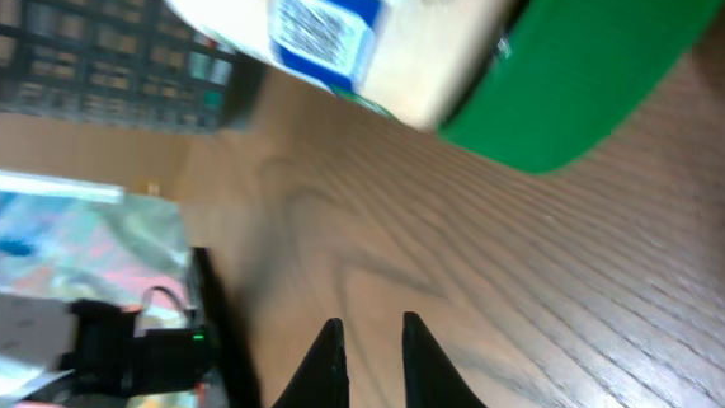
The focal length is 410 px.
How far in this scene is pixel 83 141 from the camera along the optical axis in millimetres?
821

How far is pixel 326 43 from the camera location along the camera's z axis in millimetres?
67

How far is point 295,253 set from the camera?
34.9 centimetres

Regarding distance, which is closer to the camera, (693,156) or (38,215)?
(693,156)

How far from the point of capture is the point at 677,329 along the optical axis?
0.397ft

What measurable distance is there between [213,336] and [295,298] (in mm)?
150

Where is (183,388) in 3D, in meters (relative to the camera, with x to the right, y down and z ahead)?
(-0.174, 0.179, 0.399)

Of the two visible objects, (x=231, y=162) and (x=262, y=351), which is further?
(x=231, y=162)

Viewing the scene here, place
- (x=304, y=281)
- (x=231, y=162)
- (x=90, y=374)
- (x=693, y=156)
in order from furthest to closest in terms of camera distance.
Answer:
(x=231, y=162)
(x=90, y=374)
(x=304, y=281)
(x=693, y=156)

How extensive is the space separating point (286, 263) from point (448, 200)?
0.647ft

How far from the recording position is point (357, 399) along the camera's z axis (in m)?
0.245

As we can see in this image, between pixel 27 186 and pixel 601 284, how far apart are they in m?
1.003

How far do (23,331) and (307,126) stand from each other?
11.23 inches

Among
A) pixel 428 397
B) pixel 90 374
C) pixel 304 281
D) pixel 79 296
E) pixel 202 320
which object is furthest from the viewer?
pixel 79 296

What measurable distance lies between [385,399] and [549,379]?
0.335 ft

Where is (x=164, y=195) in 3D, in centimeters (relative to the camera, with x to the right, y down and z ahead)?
(-45.0, -2.0, 93.2)

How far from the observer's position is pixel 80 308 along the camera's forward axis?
1.257 ft

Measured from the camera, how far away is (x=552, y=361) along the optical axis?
15.1cm

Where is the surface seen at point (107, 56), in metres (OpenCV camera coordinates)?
(-0.266, -0.153, 0.423)

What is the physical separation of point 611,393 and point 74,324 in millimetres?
415

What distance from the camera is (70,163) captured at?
32.48 inches

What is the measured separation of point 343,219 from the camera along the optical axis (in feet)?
0.952

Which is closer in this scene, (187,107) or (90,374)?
(90,374)
